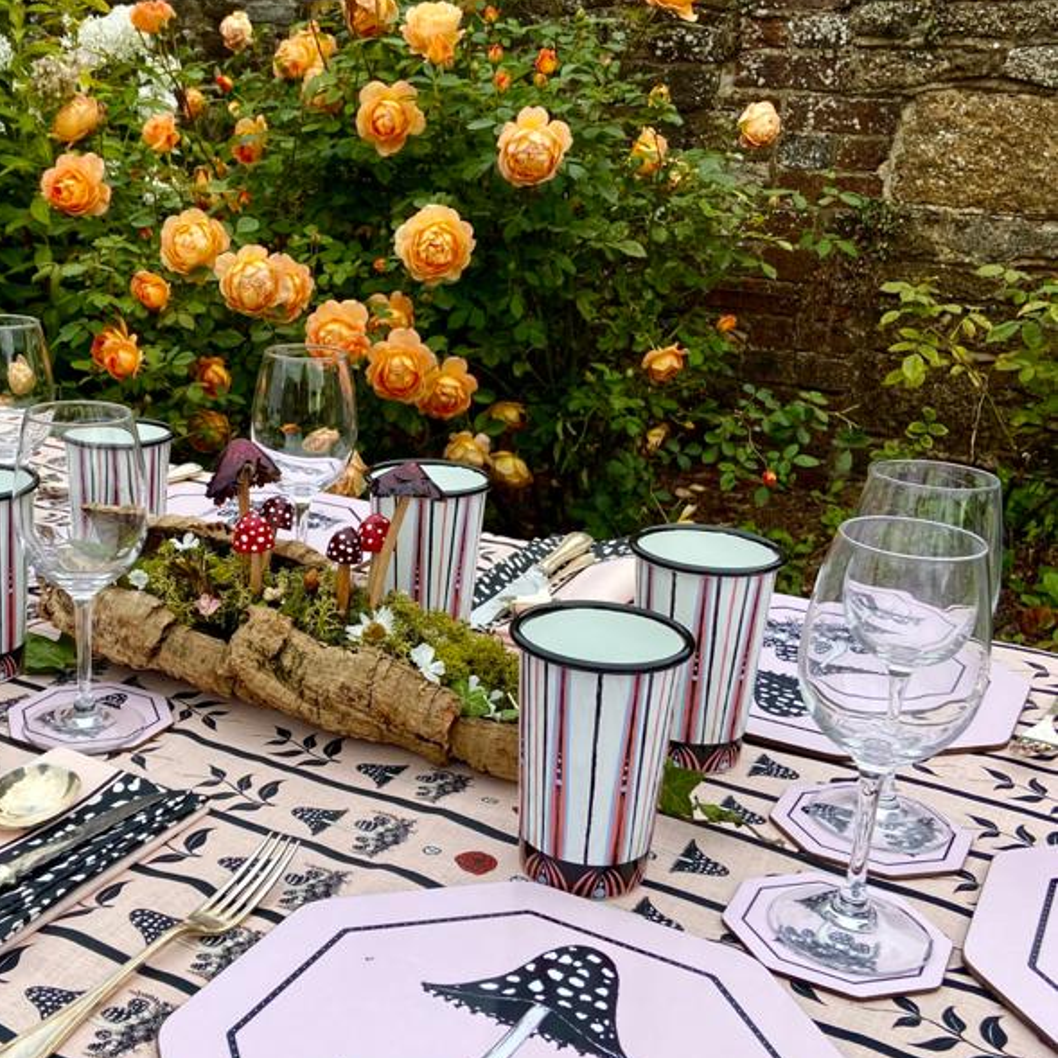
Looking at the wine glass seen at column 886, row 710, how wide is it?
7.0 cm
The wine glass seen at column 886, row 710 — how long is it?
19.4 cm
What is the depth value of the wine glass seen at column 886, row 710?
77.6 cm
